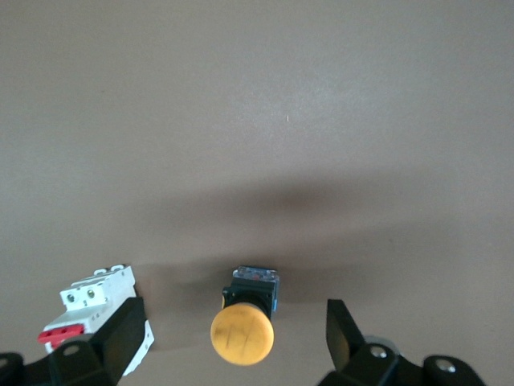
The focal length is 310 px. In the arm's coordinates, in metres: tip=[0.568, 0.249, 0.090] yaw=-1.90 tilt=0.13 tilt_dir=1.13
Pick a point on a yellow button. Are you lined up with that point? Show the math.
Yellow button: at (242, 336)
Where the gripper would land: (259, 254)
Offset right in the image ≈ -0.002 m
Offset up in the image ≈ -0.028 m
Image right, in the arm's axes = (cos(yaw), sin(yaw)) = (cos(-1.90), sin(-1.90)) = (-0.323, -0.946)
Image up, in the arm's axes = (-sin(yaw), cos(yaw)) = (0.946, -0.323)
Move = offset right × image right + offset up × image up = -0.002 × (-0.323, -0.946) + (-0.028) × (0.946, -0.323) = (-0.026, 0.011) m
Target = tip + move = (0.568, 0.249) + (-0.026, 0.011) = (0.542, 0.260) m
Length of the move = √((-0.026)² + 0.011²) = 0.028 m
Lined up (within 0.02 m)? 0.028 ≥ 0.02, so no
